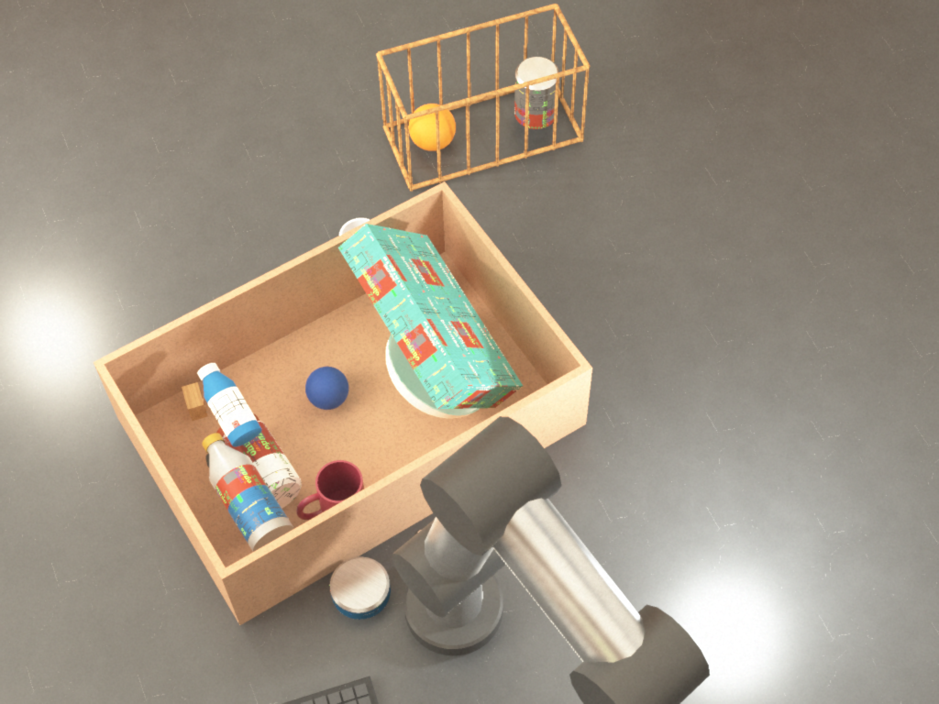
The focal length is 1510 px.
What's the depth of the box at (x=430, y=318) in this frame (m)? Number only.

2.1

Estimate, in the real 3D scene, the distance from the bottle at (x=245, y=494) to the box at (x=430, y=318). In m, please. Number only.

0.4

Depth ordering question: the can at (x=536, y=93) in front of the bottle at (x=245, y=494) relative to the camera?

Nope.

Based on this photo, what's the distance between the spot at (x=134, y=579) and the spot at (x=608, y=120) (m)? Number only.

1.1

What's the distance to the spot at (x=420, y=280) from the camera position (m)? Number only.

2.2

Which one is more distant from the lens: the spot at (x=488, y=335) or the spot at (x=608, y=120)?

spot at (x=608, y=120)

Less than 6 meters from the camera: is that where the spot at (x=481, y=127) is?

Yep.

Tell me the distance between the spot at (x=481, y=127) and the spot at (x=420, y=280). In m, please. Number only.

0.5

